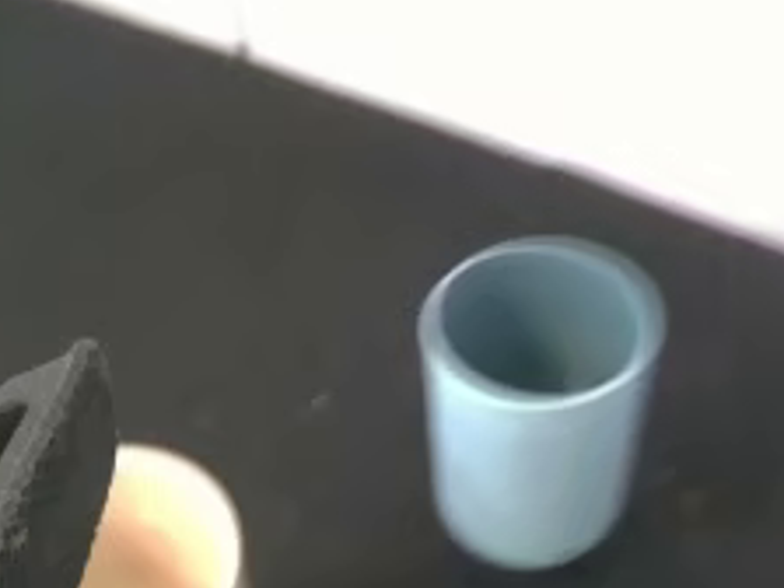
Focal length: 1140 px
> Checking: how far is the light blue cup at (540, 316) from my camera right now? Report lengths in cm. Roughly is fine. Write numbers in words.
thirty-nine centimetres
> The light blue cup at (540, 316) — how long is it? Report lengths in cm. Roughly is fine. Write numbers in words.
eleven centimetres
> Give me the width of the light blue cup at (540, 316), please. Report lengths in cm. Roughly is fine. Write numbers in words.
seven centimetres
